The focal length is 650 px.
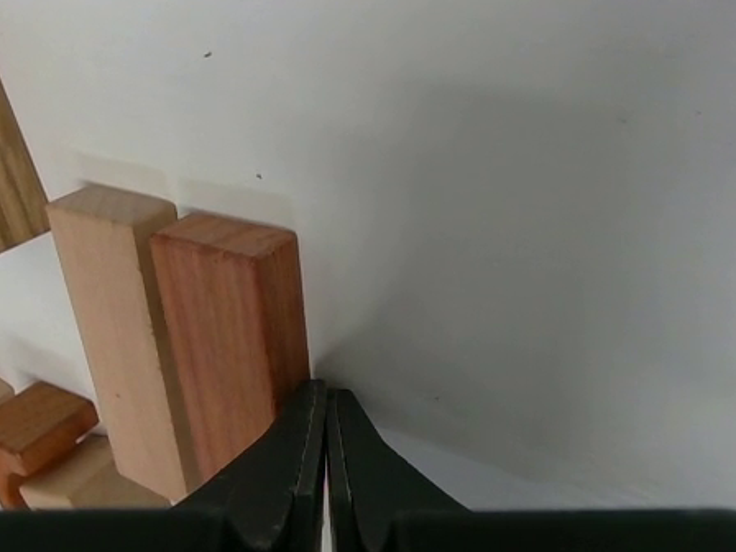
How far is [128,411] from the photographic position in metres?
0.17

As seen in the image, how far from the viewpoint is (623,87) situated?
0.09m

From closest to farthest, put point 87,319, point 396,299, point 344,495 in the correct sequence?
1. point 344,495
2. point 396,299
3. point 87,319

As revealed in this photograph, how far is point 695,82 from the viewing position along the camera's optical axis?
8.8 cm

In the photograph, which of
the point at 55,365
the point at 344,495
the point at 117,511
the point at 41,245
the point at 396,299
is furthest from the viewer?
the point at 55,365

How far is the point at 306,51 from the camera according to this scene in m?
0.12

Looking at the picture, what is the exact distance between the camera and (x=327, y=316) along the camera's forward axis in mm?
139

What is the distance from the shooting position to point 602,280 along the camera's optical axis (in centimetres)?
10.6

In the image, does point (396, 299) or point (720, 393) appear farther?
point (396, 299)

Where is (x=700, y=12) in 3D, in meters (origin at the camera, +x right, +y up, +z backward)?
(0.042, 0.033, -0.085)

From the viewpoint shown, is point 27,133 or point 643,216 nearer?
point 643,216

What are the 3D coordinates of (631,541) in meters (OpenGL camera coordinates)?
(0.013, -0.014, -0.033)

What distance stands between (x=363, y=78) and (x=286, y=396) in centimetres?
7.0

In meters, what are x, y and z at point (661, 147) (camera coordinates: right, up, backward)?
(0.041, 0.018, -0.094)

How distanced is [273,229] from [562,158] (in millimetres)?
61

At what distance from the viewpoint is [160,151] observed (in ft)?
0.47

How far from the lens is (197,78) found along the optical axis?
129 millimetres

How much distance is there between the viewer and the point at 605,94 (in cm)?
9.4

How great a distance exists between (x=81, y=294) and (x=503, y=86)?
0.11 m

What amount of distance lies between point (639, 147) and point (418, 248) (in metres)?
0.04

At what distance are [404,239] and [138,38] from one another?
6.9cm

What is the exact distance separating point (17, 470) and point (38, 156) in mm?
99
